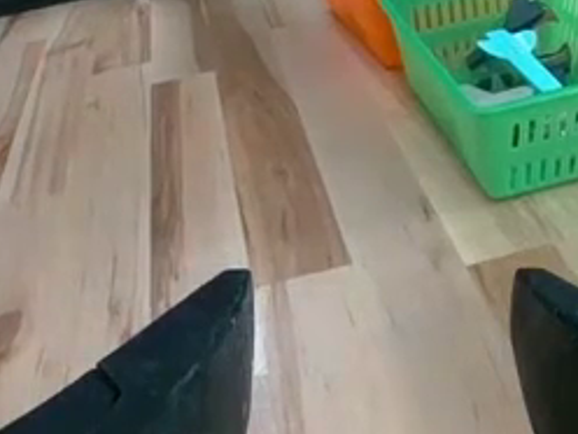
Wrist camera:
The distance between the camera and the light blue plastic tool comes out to 38 centimeters.
